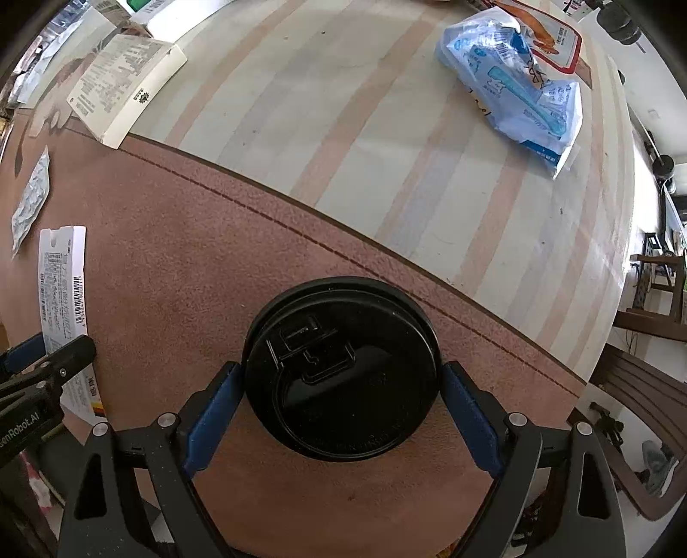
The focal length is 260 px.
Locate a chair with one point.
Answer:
(635, 377)

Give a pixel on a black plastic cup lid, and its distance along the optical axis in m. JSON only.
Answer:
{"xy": [341, 369], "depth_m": 0.100}

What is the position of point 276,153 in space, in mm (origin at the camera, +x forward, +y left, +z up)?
(108, 30, 62)

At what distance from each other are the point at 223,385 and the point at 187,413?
20mm

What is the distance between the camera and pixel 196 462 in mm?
59

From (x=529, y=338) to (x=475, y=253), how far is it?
60 mm

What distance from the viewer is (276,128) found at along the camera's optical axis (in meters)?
0.106

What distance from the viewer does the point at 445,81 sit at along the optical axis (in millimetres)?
102

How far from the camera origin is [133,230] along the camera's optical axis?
4.28 inches

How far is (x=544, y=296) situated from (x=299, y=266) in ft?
0.430

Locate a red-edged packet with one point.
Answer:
(554, 38)

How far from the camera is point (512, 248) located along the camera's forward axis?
113mm

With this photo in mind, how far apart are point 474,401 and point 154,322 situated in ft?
0.496

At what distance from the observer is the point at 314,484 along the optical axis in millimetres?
124

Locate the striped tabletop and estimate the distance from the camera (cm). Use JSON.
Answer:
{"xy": [387, 129], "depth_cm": 10.6}

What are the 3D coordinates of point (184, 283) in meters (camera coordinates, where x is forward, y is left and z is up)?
(0.113, 0.076, 0.003)

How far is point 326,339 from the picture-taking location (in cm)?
9.9

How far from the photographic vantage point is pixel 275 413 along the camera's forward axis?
102 millimetres
